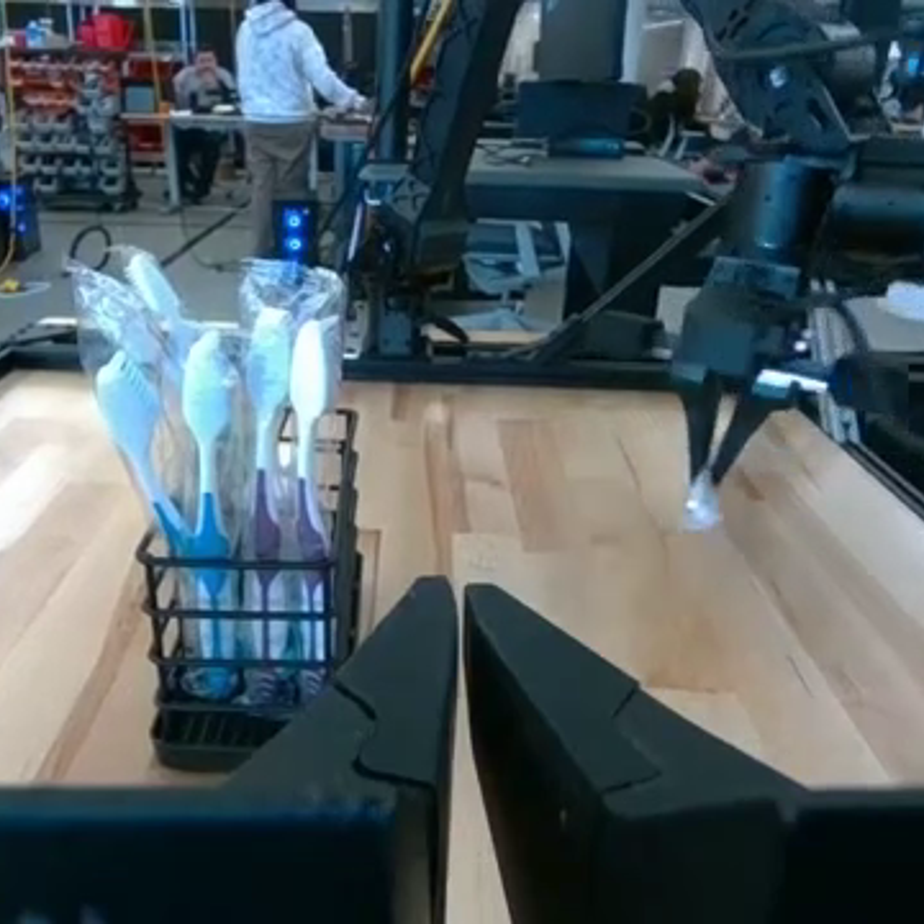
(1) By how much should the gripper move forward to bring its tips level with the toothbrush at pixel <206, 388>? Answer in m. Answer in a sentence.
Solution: The along-axis distance from the fingertips to the toothbrush at pixel <206, 388> works out to 0.146 m.
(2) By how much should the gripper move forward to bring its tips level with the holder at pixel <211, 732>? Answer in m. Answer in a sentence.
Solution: The along-axis distance from the fingertips to the holder at pixel <211, 732> works out to 0.185 m.
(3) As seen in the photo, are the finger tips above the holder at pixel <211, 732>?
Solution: Yes.
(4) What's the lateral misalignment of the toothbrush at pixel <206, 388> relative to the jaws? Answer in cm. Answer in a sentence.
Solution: The TCP must translate sideways to align with the toothbrush at pixel <206, 388>, by 6.3 cm to the left.
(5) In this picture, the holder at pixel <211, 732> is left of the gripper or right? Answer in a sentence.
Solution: To center on the holder at pixel <211, 732>, the arm must translate left.
